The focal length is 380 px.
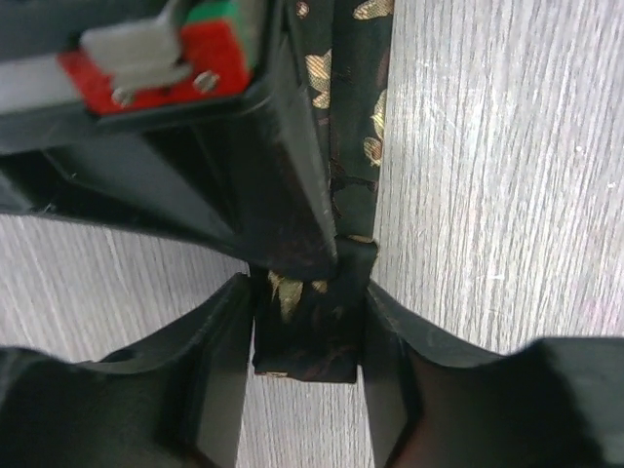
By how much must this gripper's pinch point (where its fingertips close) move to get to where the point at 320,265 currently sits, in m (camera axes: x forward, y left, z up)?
(-0.040, -0.005, 0.010)

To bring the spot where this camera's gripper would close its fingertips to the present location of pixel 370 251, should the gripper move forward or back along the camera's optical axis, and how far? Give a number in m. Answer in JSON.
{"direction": "back", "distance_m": 0.027}

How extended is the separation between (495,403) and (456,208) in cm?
10.2

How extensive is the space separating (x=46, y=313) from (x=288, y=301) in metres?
0.119

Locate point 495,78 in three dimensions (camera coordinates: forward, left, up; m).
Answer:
(0.122, -0.059, 0.051)

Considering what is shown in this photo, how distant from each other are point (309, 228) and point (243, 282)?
0.051 meters

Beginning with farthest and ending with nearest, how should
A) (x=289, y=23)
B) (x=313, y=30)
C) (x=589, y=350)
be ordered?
(x=313, y=30)
(x=289, y=23)
(x=589, y=350)

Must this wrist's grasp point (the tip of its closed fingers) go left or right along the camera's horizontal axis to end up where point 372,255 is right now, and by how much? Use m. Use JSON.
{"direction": "right", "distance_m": 0.022}

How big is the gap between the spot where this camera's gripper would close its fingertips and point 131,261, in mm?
71

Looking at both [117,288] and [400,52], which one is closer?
[400,52]

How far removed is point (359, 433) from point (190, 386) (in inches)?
5.39

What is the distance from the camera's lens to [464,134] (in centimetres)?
12.9

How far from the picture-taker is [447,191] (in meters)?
0.137

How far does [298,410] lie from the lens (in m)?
0.179

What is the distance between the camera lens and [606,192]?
133 mm

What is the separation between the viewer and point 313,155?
0.084 metres

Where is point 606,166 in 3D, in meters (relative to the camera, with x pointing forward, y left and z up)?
(0.130, -0.101, 0.024)

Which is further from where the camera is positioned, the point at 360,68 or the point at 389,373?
the point at 360,68

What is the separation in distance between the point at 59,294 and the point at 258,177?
5.35 inches

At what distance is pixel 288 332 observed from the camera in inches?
4.99

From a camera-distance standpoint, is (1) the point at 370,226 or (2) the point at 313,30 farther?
(1) the point at 370,226

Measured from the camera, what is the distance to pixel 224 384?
0.320ft

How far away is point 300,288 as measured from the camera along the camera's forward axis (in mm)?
123

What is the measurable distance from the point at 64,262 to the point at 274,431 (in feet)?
0.400

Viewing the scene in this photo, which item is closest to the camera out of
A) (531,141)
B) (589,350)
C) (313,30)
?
(589,350)

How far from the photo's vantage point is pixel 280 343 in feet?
0.419

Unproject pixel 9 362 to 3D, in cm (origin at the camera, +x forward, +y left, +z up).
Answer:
(3.3, 2.6, -1.1)
